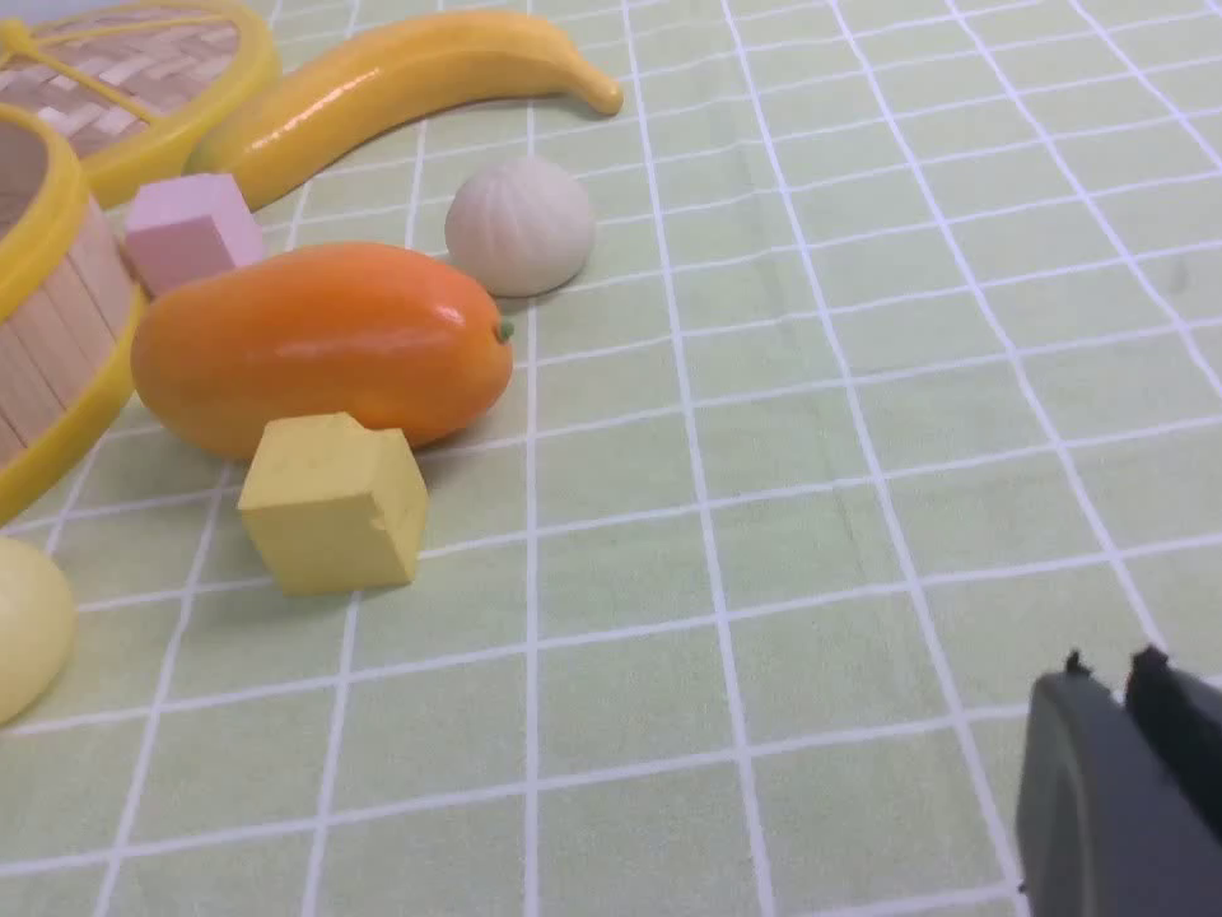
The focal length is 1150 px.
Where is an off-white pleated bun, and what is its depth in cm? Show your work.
Position in the image: (519, 224)
Opposite edges: (463, 183), (581, 271)
Size in pixels = sqrt((581 - 463)^2 + (271 - 183)^2) = 147 px
Actual size: about 5.0 cm
Depth = focal length * actual size / size in pixels = 1150 * 5.0 / 147 = 39.1 cm
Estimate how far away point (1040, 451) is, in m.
0.322
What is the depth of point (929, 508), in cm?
31.4
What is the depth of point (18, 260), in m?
0.353
